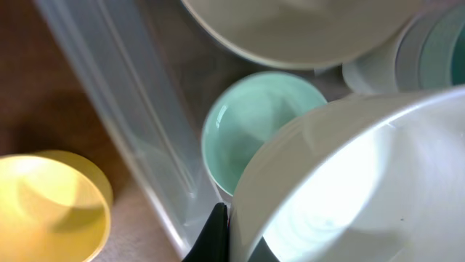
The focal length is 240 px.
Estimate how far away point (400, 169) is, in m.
0.119
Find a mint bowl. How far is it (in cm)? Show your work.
Pixel: (247, 131)
Edge pixels: (206, 165), (296, 76)
Apparent span = sqrt((296 - 206)^2 + (165 - 76)^2) = 127 px
Actual span ≈ 11.9 cm
Depth = focal length * actual span / apparent span = 240 * 11.9 / 127 = 22.5 cm
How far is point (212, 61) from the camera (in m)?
0.238
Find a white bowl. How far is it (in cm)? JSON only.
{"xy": [349, 181], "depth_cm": 11.7}
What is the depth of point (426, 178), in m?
0.118
